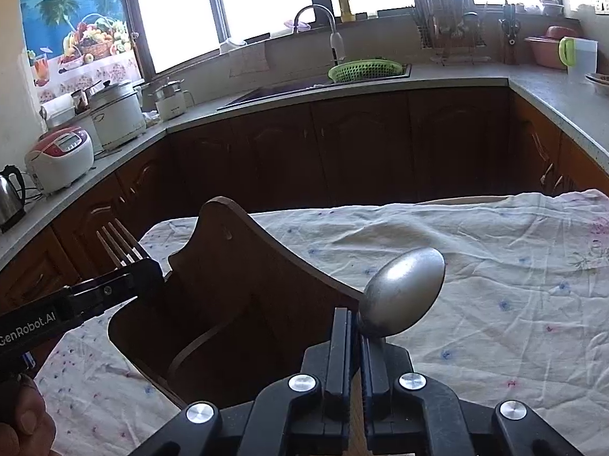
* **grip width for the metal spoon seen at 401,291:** 0.021 metres.
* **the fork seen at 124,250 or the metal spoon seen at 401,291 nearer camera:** The metal spoon.
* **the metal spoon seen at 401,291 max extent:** 0.037 metres.
